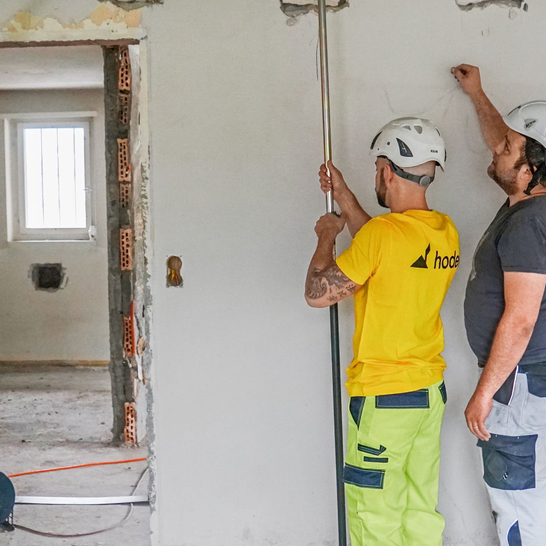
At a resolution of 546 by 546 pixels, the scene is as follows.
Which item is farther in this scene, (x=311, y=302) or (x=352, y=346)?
(x=352, y=346)

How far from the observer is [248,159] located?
2.70m

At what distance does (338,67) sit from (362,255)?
0.87m

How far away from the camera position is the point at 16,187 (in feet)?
23.6

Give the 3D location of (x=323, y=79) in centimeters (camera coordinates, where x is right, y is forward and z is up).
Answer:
(16, 239, 61)

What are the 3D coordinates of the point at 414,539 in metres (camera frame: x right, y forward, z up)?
(0.44, 2.31, -0.83)

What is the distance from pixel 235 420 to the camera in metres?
2.77

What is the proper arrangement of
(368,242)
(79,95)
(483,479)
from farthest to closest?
(79,95) → (483,479) → (368,242)

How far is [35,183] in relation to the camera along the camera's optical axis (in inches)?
283

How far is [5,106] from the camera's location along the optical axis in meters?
7.03

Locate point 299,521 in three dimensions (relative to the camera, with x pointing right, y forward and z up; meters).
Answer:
(0.10, 2.78, -0.92)

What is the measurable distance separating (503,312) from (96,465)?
2761mm

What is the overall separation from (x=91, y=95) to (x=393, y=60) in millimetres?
4848

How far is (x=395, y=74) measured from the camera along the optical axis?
2.66m

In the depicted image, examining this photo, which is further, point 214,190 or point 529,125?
point 214,190

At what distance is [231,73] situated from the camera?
8.81 feet

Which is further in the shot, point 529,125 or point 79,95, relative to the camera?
point 79,95

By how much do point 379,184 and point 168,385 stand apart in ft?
3.60

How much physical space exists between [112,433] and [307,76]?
2887 mm

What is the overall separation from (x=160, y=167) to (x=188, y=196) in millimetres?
143

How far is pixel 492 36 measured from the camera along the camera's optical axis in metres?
2.65

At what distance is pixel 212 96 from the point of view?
2691mm

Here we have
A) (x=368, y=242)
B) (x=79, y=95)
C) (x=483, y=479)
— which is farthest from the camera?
(x=79, y=95)
